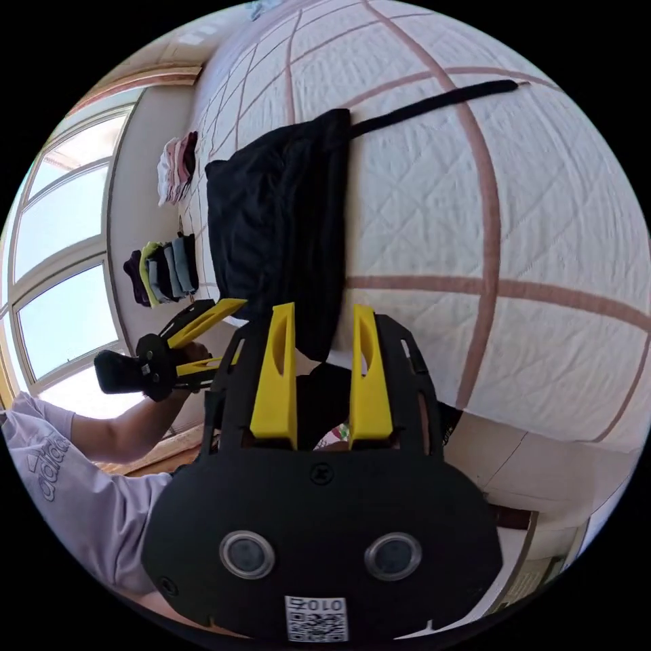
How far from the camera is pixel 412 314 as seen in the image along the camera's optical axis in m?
0.139

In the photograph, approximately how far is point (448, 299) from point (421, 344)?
0.043 metres

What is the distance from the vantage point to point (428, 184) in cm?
9.4

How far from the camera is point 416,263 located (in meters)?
0.123

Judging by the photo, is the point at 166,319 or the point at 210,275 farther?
the point at 166,319

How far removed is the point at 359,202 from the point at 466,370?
159mm

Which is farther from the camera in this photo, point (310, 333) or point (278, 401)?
point (310, 333)

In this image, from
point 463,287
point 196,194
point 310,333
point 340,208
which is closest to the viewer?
point 463,287

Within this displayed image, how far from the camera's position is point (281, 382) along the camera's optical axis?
0.074 m

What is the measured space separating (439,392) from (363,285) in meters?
0.117

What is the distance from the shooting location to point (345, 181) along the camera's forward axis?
134 millimetres

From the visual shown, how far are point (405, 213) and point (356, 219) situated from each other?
0.143 ft

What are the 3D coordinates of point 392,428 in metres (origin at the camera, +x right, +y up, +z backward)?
(0.024, -0.035, -0.061)

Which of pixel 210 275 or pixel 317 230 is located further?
pixel 210 275

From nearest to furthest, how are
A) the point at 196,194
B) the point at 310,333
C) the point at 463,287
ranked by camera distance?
the point at 463,287
the point at 310,333
the point at 196,194

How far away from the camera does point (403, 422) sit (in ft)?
0.203

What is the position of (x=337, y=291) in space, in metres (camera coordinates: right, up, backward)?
(0.010, 0.037, -0.175)

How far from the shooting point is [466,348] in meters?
0.116

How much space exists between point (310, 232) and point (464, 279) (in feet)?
0.436

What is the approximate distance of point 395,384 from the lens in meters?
0.075

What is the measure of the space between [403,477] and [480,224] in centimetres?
13.5

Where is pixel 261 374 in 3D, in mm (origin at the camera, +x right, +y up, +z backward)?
(-28, -18, -76)

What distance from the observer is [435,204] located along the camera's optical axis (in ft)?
0.318
